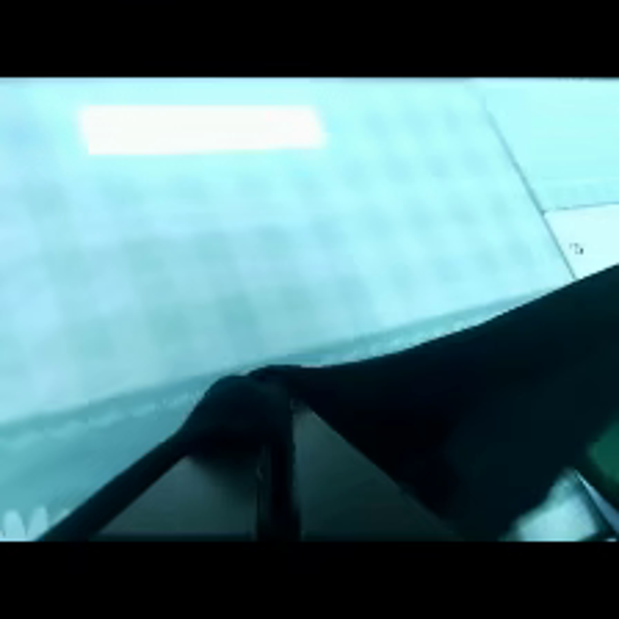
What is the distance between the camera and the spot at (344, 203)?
81.8 cm
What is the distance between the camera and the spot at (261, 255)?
73.0 cm
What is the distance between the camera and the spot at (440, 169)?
92.3 cm
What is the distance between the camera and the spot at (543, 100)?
108.5 cm
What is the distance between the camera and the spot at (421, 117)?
95.0 cm
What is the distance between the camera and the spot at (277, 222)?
76.0 cm
